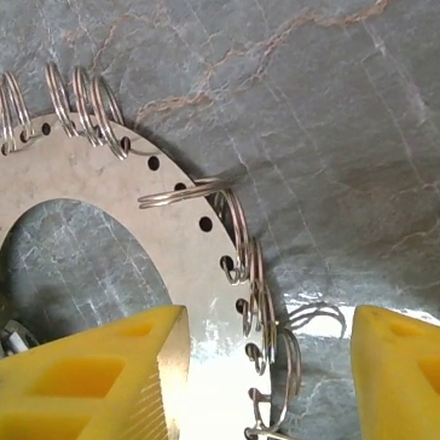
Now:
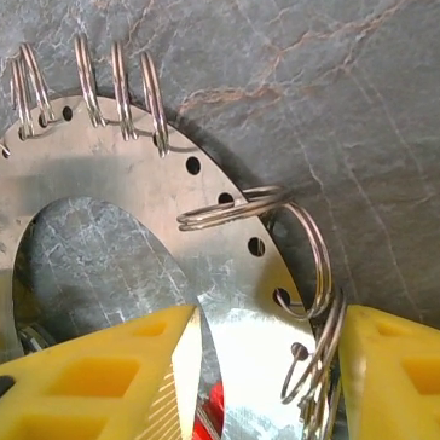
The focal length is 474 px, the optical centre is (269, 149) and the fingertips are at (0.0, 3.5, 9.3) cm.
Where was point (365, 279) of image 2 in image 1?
[284, 239]
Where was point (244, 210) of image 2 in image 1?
[191, 192]
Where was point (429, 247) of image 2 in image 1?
[327, 207]
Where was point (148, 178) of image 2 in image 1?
[116, 177]
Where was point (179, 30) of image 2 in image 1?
[134, 55]
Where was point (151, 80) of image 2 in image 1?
[109, 96]
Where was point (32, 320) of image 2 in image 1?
[9, 320]
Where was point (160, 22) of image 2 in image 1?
[118, 49]
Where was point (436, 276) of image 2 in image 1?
[334, 229]
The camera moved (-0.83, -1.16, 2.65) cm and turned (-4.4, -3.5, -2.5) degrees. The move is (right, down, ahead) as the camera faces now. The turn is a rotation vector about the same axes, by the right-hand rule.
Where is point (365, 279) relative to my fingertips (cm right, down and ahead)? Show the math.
Match in image 1: (284, 239)
Lens distortion: small
Corrected for the turn = (284, 239) rotated by (4.4, 3.5, 2.5) degrees = (310, 203)
Shift in y = 203 - 279 = -76 px
Pixels from centre = 203 - 149 = 54 px
Depth = (focal length * move down - pixels from centre * move ahead) / shift = (474 * (-1.16) - 54 * 2.65) / (-76) = (-549.84 - 143.1) / (-76) = -692.94 / (-76) = 9.1 cm
Right of the camera = (x - centre x) * depth / focal length = (365 - 269) * 9.1 / 474 = 1.8 cm
Down from the camera = (y - centre y) * depth / focal length = (279 - 149) * 9.1 / 474 = 2.5 cm
From the fingertips = (right, down, depth) - fingertips = (1.8, 2.5, 9.1) - (0.0, 3.5, 9.3) = (1.8, -1.0, -0.2) cm
If I closed now, would that point be between the fingertips? yes
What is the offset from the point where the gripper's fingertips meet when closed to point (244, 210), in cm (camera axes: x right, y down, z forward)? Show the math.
Match in image 1: (191, 192)
Lens distortion: small
Corrected for the turn = (191, 192) rotated by (4.4, 3.5, 2.5) degrees = (220, 153)
Shift in y = 153 - 210 = -57 px
Pixels from centre = 153 - 149 = 4 px
Depth = (focal length * move down - pixels from centre * move ahead) / shift = (474 * (-1.16) - 4 * 2.65) / (-57) = (-549.84 - 10.6) / (-57) = -560.44 / (-57) = 9.8 cm
Right of the camera = (x - centre x) * depth / focal length = (244 - 269) * 9.8 / 474 = -0.5 cm
Down from the camera = (y - centre y) * depth / focal length = (210 - 149) * 9.8 / 474 = 1.3 cm
From the fingertips = (right, down, depth) - fingertips = (-0.5, 1.3, 9.8) - (0.0, 3.5, 9.3) = (-0.5, -2.2, 0.5) cm
If I closed now, would that point be between the fingertips? maybe
